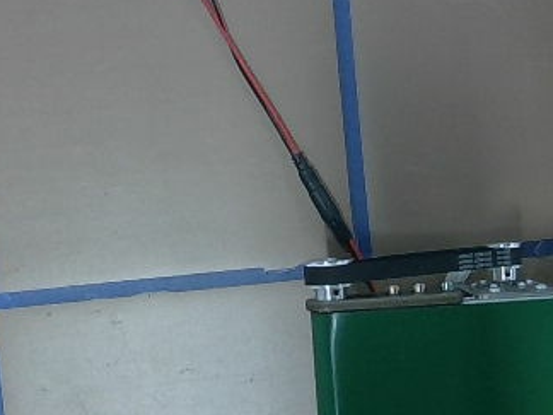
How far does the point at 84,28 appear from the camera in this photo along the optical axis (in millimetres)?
492

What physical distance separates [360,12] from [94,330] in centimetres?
25.6

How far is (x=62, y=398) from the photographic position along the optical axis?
1.635 ft

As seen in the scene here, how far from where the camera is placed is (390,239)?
49.1cm

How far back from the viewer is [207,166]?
493mm

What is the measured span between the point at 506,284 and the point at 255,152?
0.557 feet

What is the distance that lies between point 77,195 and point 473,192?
245mm

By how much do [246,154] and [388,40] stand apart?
110mm

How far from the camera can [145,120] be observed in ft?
1.618

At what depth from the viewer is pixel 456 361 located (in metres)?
0.413

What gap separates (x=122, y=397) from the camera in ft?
1.632

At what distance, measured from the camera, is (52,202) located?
1.627ft

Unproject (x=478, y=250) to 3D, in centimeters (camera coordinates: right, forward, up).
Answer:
(11.5, 44.5, -2.4)

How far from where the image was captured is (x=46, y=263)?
0.497m

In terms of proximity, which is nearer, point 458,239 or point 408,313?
point 408,313

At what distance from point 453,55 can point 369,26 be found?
0.054 m

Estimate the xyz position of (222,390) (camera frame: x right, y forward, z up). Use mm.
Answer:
(-34, 496, -116)

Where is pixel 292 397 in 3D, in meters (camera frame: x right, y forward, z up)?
(0.010, 0.494, -0.121)

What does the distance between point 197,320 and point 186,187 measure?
84mm

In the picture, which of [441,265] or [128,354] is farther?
[128,354]

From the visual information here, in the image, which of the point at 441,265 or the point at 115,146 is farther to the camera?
the point at 115,146
